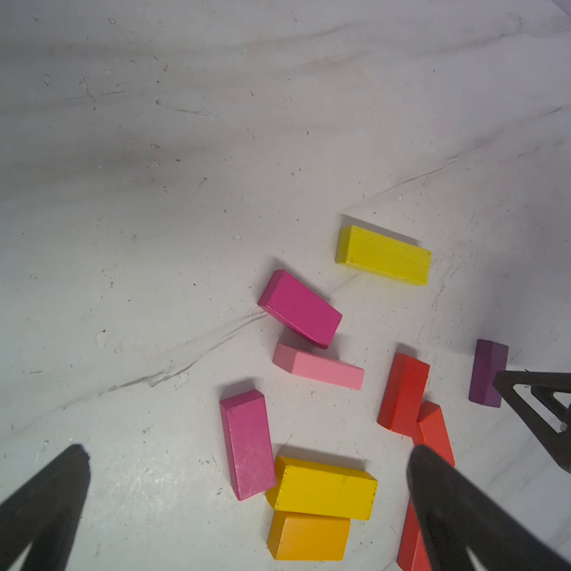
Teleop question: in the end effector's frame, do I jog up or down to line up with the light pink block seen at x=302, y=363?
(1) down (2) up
1
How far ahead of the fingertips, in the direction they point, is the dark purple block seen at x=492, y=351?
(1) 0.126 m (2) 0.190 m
2
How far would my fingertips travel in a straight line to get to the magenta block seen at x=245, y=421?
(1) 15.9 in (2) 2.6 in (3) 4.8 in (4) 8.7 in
3
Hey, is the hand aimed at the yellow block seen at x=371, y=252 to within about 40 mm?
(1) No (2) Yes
1
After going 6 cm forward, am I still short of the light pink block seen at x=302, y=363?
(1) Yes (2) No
1
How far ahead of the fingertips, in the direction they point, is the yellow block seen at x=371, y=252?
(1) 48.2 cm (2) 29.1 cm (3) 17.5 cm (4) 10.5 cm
3
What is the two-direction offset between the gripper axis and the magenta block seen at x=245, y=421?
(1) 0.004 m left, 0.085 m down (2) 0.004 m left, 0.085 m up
1
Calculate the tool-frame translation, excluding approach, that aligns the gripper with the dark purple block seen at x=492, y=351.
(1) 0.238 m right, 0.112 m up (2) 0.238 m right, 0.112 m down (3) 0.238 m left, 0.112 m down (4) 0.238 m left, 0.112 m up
2
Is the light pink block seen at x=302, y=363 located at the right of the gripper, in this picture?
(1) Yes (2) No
1
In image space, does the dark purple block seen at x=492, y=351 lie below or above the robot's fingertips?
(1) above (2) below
1
